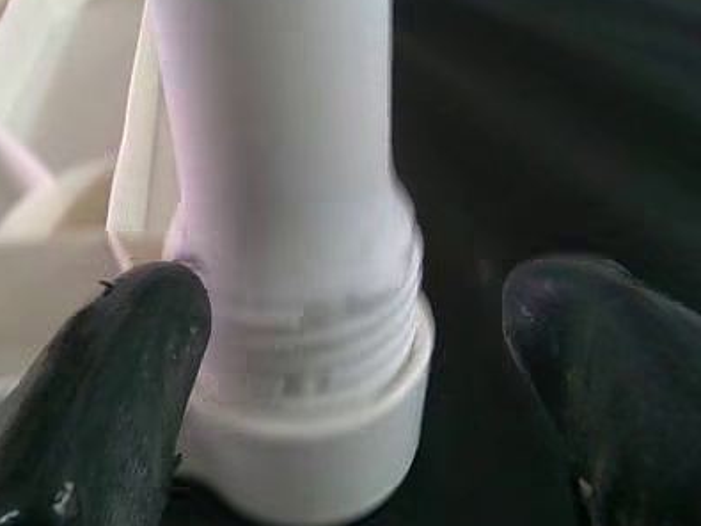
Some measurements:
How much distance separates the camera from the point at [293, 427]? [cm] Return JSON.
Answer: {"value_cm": 14}
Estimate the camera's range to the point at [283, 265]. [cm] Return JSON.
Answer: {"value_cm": 12}
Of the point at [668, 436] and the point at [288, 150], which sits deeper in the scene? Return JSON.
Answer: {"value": "point at [288, 150]"}
